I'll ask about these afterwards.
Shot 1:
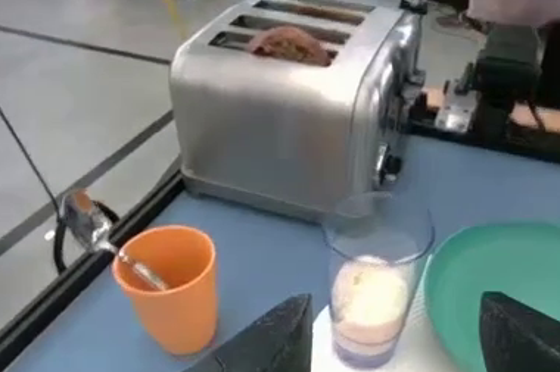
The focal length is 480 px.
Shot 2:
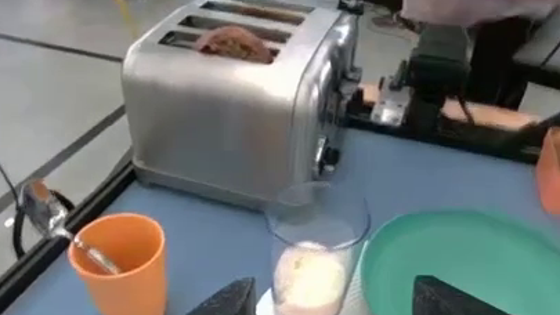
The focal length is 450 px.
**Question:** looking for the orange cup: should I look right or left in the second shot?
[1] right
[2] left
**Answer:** 2

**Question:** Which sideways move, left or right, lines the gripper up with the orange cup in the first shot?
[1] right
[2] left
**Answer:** 2

